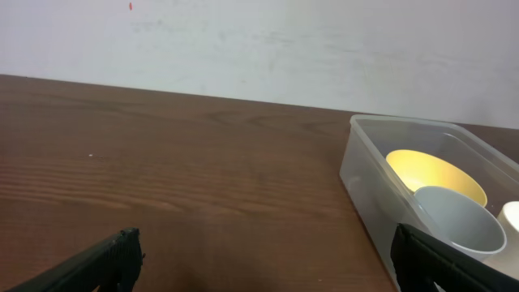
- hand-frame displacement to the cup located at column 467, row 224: 7.9 in right, 4.2 in down, 4.9 in forward
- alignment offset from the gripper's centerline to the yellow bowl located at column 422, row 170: 8.9 in right, 4.7 in down
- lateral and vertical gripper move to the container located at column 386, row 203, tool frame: 5.2 in right, 4.1 in down
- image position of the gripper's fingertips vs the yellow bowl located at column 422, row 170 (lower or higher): lower
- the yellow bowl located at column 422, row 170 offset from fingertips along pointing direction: 9.6 in
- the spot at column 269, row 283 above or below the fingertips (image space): below
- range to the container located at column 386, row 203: 10.9 in
